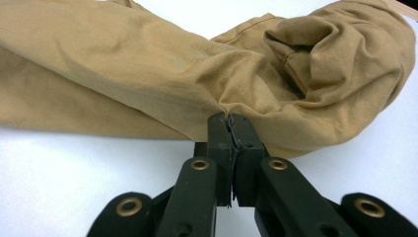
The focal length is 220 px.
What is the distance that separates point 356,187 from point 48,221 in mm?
173

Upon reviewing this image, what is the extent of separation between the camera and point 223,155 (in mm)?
76

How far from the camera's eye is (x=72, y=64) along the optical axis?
0.12 metres

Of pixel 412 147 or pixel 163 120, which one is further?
pixel 412 147

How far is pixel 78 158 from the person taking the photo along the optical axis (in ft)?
0.39

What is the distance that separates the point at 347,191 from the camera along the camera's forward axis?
0.431 ft

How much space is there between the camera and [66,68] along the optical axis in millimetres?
118

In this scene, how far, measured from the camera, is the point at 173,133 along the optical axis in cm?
11.9

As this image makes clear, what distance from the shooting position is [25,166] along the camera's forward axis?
113 millimetres

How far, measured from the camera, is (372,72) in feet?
0.29

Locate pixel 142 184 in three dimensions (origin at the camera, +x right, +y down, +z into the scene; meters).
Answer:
(-0.036, 0.036, 0.117)

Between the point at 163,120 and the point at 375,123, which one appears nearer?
the point at 163,120

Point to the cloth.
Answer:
(148,74)

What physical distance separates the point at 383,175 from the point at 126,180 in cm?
16.3

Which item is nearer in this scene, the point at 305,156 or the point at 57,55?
the point at 57,55

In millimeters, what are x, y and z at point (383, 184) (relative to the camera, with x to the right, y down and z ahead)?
(113, 43, 138)
